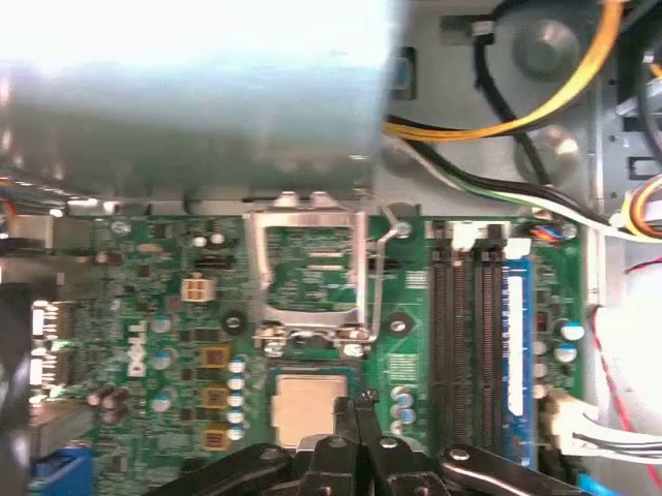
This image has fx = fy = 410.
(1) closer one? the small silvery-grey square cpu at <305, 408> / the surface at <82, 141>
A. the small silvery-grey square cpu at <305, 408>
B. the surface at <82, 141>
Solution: B.
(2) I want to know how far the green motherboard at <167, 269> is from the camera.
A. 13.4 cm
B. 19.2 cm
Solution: B.
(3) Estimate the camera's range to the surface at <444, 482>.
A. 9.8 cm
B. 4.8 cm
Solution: A.
